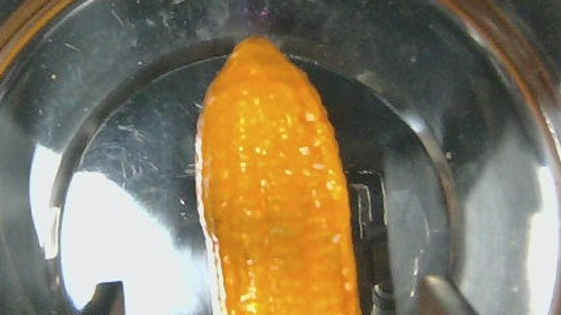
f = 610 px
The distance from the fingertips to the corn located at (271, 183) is 3.5 cm.
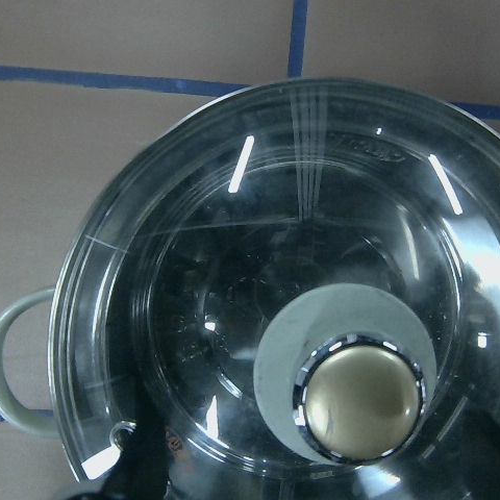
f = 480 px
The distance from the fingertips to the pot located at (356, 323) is 3.8 cm.
